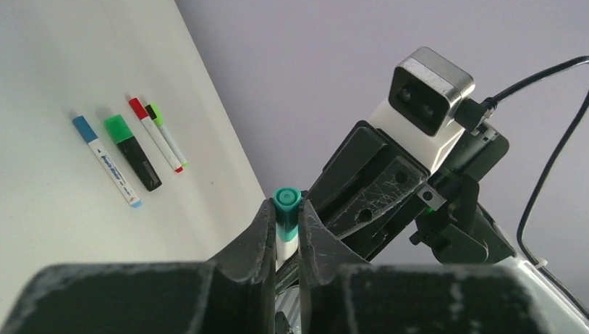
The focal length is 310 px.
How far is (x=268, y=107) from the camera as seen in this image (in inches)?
28.14

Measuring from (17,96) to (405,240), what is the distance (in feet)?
2.295

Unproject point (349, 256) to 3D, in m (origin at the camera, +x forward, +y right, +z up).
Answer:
(0.085, 0.015, -0.024)

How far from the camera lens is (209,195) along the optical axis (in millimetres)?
522

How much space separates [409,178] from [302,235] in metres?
0.108

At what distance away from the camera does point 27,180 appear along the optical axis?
286 mm

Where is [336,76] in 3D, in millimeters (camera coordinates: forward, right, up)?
(663, 90, 192)

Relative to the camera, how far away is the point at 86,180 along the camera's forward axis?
33.7 cm

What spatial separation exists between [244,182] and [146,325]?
0.620 metres

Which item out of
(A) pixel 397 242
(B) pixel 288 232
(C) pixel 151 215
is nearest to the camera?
(B) pixel 288 232

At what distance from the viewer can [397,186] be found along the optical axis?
192 millimetres

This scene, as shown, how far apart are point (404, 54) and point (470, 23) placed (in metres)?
0.124

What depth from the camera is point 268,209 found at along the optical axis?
13.1 centimetres

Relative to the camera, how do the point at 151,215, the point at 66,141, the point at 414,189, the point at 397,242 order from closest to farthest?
the point at 414,189
the point at 66,141
the point at 151,215
the point at 397,242

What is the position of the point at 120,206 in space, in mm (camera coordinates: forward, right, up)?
(363, -206, -46)

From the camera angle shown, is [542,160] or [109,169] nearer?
[109,169]

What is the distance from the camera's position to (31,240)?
270 mm

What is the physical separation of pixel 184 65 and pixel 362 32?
0.361m

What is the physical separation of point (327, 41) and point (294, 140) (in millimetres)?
221

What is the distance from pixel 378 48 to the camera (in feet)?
2.070

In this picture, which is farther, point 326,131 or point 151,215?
point 326,131

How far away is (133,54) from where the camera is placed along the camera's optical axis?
486 mm
